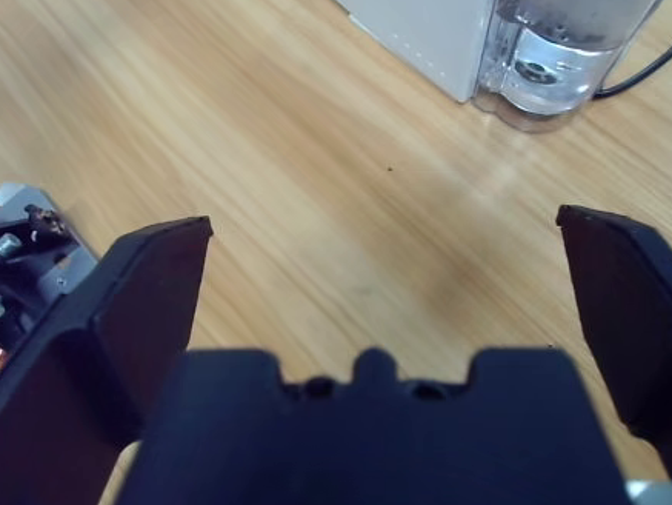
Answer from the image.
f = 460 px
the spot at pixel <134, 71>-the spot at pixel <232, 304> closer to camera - the spot at pixel <232, 304>
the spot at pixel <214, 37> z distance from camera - 38 centimetres
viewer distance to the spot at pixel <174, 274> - 10 centimetres
